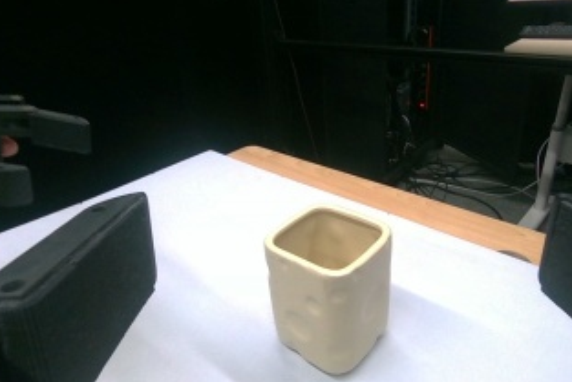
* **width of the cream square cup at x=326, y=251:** 3.7 inches
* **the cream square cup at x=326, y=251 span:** 5.2 inches
